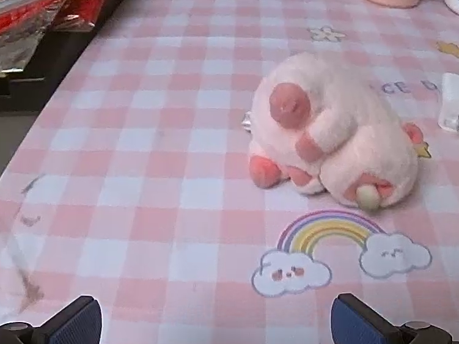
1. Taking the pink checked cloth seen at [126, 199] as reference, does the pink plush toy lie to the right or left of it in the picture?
right
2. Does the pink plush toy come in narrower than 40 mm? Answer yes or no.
no
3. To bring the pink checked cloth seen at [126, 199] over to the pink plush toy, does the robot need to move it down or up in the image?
up
